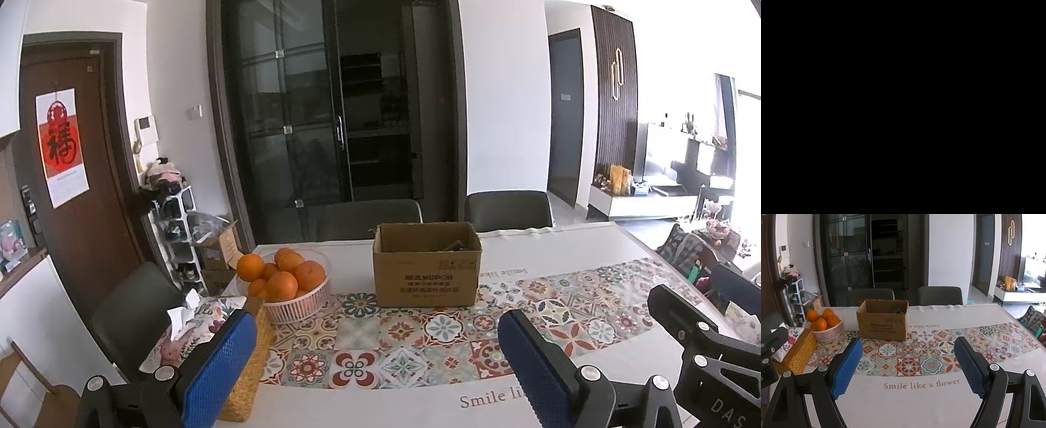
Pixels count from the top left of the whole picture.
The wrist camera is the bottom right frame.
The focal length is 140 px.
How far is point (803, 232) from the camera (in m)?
1.40
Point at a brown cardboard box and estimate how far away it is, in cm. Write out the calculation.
Pixel: (882, 319)
Edge pixels: (856, 316), (907, 320)
Size in pixels = sqrt((907 - 856)^2 + (320 - 316)^2) = 51 px
Real size: about 23.2 cm
Depth = focal length * real size / size in pixels = 140 * 23.2 / 51 = 63.7 cm
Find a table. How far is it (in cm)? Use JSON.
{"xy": [905, 406], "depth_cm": 35.0}
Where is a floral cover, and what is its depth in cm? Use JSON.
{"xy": [793, 337], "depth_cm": 43.9}
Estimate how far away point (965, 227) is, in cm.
148.7
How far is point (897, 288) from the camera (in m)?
3.32
